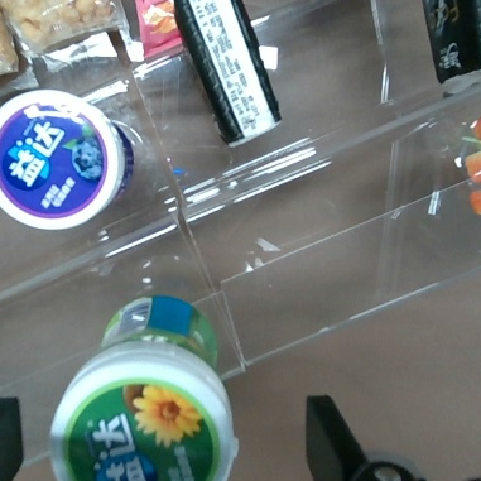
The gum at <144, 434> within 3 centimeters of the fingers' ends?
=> yes
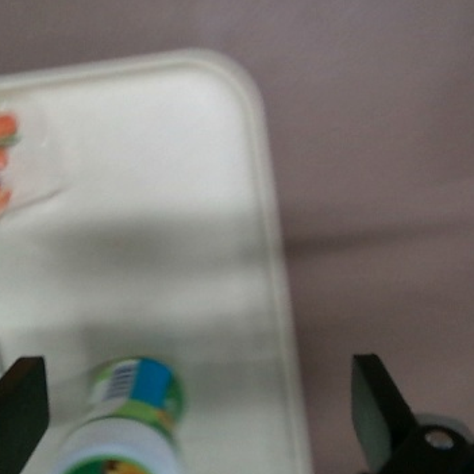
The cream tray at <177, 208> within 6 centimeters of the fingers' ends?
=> no
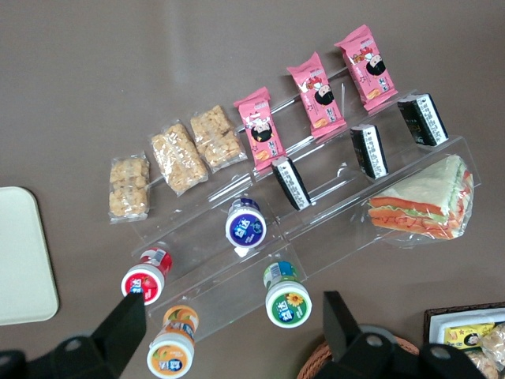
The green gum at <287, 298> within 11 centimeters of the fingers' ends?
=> no
